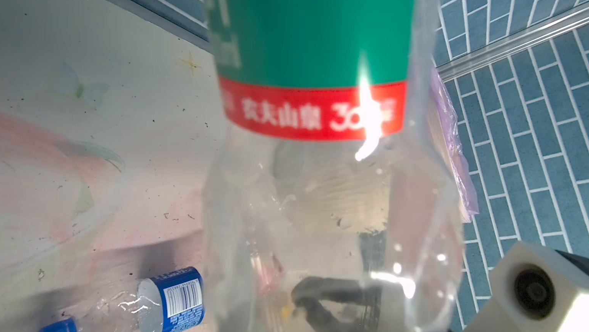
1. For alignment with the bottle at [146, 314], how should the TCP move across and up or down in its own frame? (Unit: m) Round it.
Left: 0.16 m / down: 0.12 m
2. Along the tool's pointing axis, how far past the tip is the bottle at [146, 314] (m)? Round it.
Approximately 0.09 m
